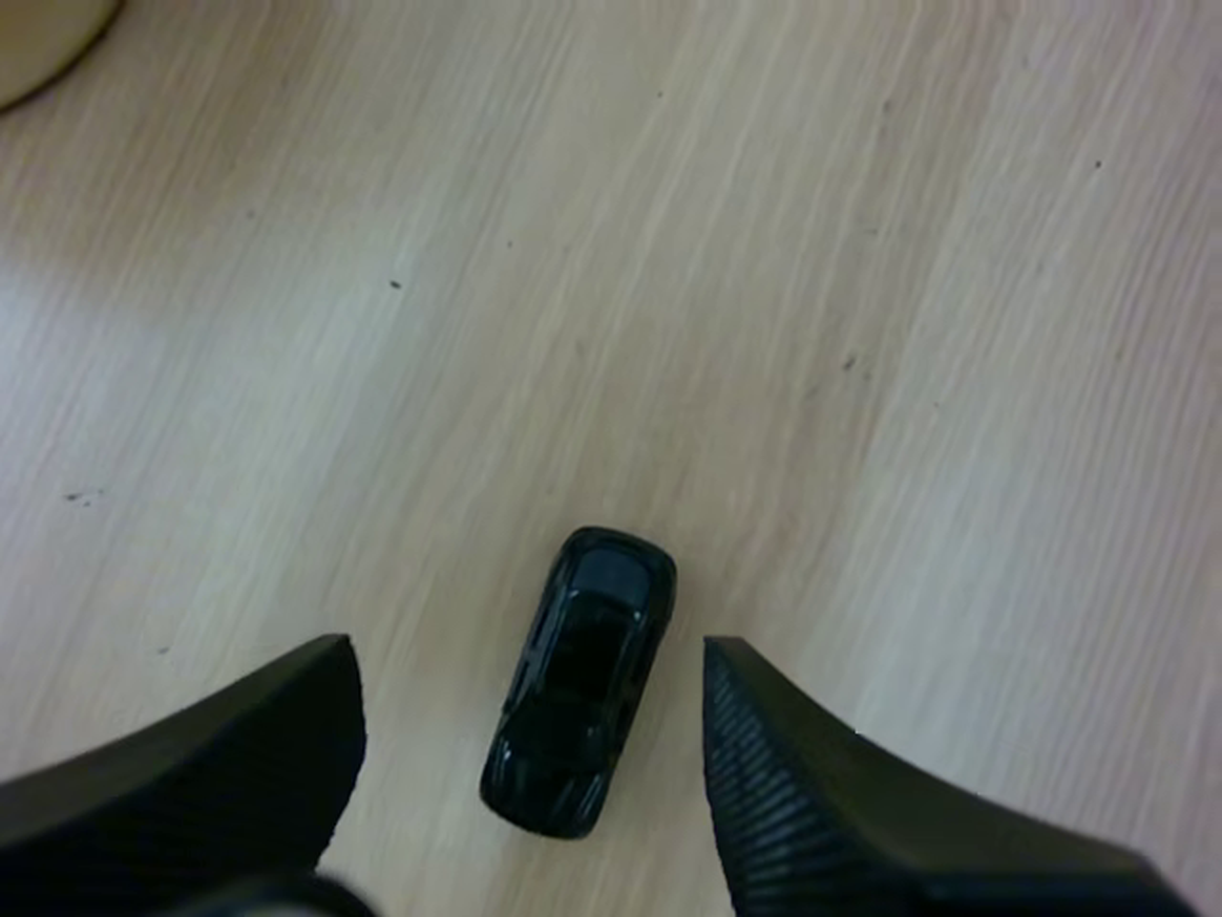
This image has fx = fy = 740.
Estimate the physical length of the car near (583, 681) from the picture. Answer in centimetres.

6.5cm

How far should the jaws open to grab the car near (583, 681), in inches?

1.0in

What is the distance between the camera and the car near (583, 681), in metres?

0.154m

